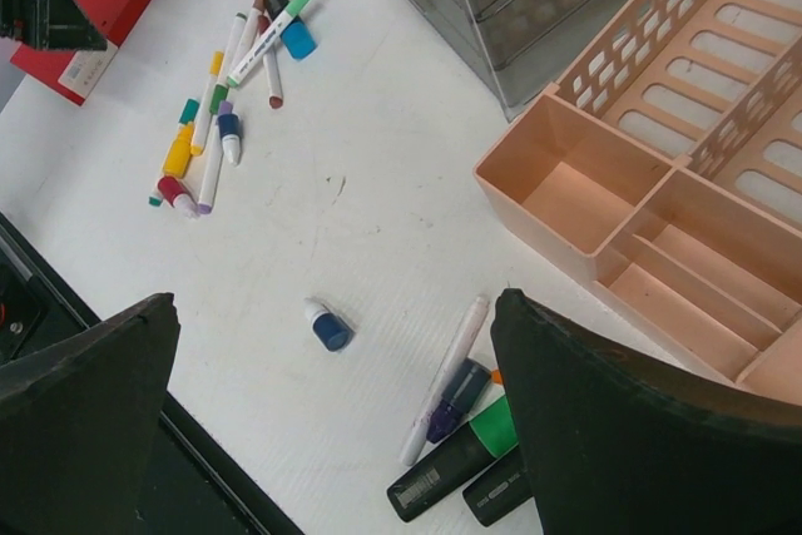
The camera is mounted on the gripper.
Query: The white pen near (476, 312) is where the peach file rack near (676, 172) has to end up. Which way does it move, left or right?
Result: Left
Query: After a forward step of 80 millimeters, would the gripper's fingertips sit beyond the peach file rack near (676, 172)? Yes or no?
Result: No
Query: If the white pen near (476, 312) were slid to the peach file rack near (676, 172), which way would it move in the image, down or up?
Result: Up
